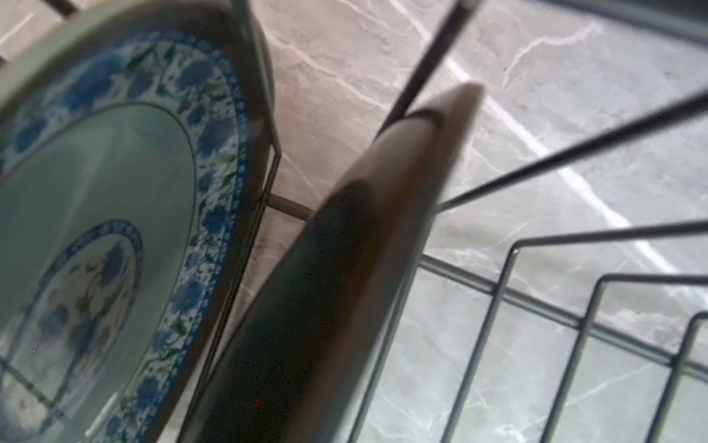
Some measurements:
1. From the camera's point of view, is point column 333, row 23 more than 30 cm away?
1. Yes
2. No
2
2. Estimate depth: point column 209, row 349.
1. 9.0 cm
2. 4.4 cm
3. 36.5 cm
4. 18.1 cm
4
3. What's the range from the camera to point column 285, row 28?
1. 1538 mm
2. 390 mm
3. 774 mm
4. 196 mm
4
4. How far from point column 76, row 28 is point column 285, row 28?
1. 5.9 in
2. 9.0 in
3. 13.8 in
1
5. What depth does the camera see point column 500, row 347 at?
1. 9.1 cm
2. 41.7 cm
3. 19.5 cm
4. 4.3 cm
3
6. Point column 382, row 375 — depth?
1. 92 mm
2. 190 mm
2
